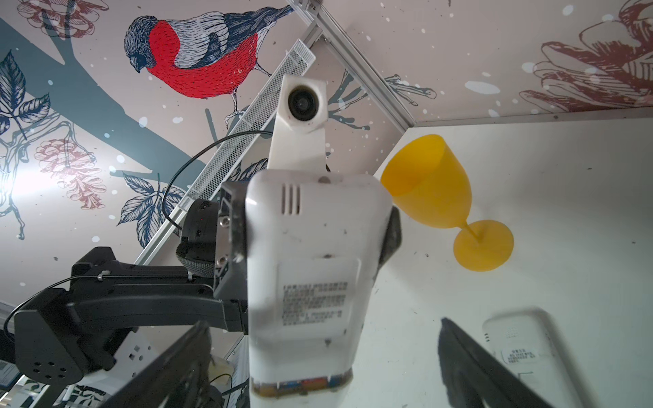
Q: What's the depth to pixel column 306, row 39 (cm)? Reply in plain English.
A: From the lens, pixel column 306, row 39 is about 57.7 centimetres away.
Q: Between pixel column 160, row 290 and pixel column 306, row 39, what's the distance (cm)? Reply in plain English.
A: In the real scene, pixel column 160, row 290 and pixel column 306, row 39 are separated by 59.0 centimetres, point to point.
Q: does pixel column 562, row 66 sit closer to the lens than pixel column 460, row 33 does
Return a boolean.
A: true
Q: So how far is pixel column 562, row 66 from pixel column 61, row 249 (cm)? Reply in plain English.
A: The estimated distance from pixel column 61, row 249 to pixel column 562, row 66 is 107.1 centimetres.
